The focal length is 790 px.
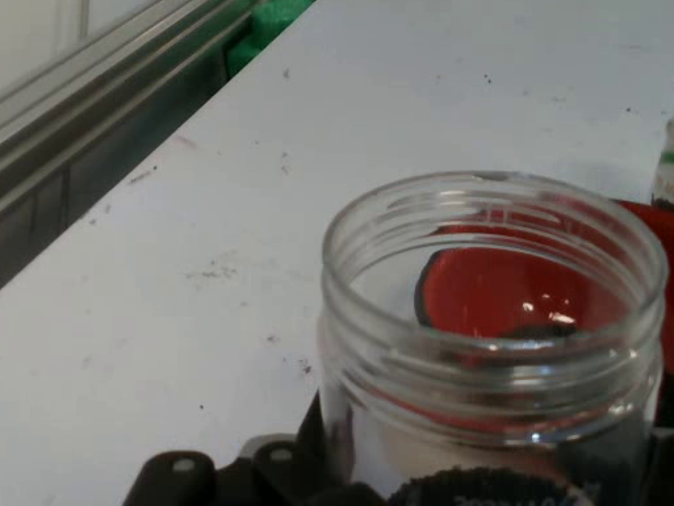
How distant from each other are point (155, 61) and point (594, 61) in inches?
15.99

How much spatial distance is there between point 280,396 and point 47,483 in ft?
0.356

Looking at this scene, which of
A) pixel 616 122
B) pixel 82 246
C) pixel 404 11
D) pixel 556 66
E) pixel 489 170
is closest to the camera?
pixel 82 246

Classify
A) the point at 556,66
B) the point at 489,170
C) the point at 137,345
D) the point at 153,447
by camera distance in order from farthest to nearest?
the point at 556,66 > the point at 489,170 > the point at 137,345 > the point at 153,447

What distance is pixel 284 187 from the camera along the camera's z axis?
0.525 metres

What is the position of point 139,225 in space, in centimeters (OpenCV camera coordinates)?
(-12.3, -1.7, 49.3)

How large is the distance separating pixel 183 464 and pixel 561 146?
1.558ft

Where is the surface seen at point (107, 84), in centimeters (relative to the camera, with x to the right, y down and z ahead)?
(-20.9, -15.3, 72.2)

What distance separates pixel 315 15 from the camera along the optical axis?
77.4 centimetres

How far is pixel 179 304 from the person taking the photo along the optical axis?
43.0 centimetres

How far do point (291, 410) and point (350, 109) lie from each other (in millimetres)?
309

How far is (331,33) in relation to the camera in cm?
73.6

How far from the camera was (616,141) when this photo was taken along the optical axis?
1.843 feet

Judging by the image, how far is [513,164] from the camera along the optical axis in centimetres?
54.1

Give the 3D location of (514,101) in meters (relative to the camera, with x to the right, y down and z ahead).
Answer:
(0.134, -0.115, 0.615)

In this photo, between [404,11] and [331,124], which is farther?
[404,11]

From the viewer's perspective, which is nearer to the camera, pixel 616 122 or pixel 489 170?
pixel 489 170

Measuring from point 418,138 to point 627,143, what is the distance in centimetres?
14.1

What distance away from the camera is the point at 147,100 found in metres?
0.787

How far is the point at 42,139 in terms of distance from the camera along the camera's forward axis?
2.121 ft

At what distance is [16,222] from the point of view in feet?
2.399

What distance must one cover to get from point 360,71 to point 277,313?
0.310 metres

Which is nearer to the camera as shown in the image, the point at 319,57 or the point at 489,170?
the point at 489,170
